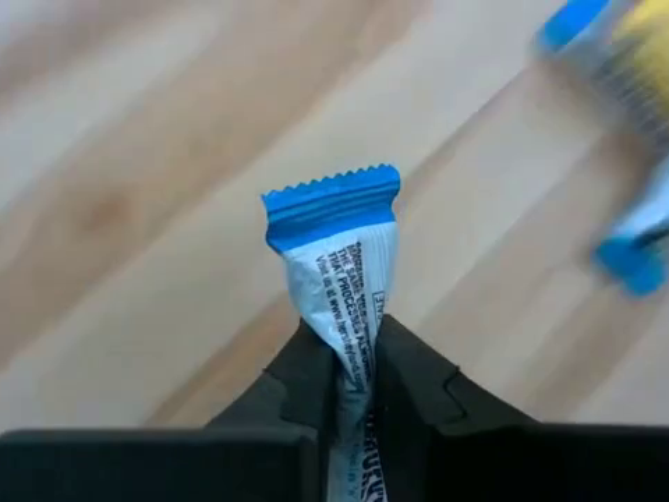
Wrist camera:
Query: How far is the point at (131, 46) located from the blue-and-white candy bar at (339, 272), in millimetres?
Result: The point at (131, 46) and the blue-and-white candy bar at (339, 272) are 133 mm apart.
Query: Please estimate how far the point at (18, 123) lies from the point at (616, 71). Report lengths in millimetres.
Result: The segment joining the point at (18, 123) and the point at (616, 71) has a length of 234 mm.
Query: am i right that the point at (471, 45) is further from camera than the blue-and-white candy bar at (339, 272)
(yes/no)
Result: yes
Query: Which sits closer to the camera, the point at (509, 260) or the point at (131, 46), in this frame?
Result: When the point at (509, 260) and the point at (131, 46) are compared by distance to the camera, the closer is the point at (131, 46).
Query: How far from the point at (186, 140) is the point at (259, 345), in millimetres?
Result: The real-world distance between the point at (259, 345) and the point at (186, 140) is approximately 81 mm.
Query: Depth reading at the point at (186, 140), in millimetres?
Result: The point at (186, 140) is at a depth of 164 mm.
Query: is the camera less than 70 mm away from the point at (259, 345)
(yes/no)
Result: no
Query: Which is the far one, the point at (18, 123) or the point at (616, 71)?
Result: Of the point at (18, 123) and the point at (616, 71), the more distant from the viewpoint is the point at (616, 71).
